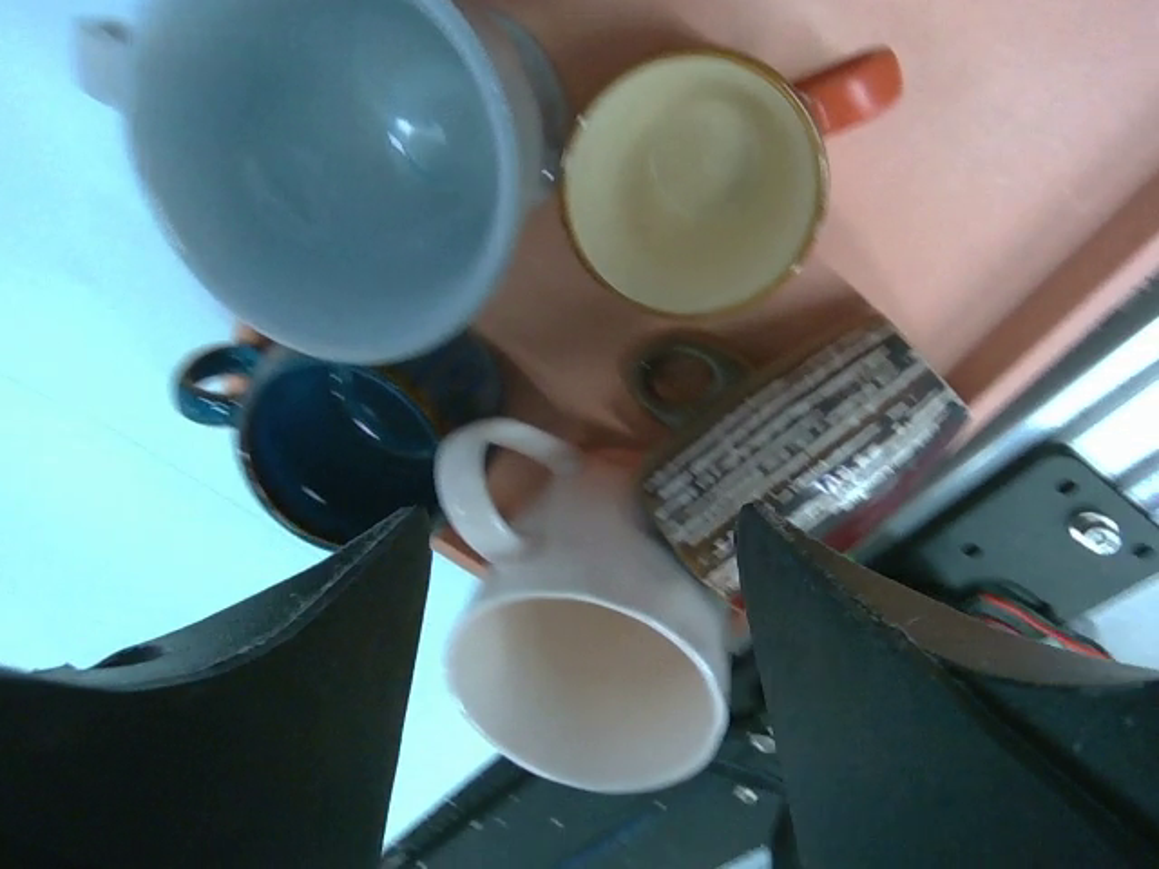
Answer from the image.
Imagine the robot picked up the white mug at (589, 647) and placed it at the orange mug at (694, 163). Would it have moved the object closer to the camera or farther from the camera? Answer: closer
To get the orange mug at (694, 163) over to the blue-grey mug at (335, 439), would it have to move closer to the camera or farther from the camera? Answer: farther
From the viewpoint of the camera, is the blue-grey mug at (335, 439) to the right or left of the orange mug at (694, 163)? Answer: left
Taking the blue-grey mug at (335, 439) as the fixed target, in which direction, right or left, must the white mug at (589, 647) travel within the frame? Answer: left
